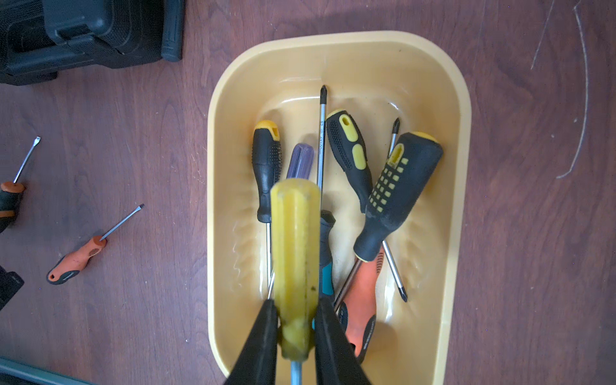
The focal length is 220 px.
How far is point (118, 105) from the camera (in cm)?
24.9
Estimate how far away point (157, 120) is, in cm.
23.9
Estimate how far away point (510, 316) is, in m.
0.183
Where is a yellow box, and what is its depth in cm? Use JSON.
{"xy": [388, 75], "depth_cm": 15.9}
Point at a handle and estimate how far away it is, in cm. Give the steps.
Location: (347, 145)
Edge pixels: (340, 165), (365, 155)
Span in pixels = √((365 − 340)² + (165 − 155)²) = 27 px
Real span ≈ 2.1 cm
Distance from the camera = focal length × real span / span in pixels = 220 × 2.1 / 27 = 17.1 cm
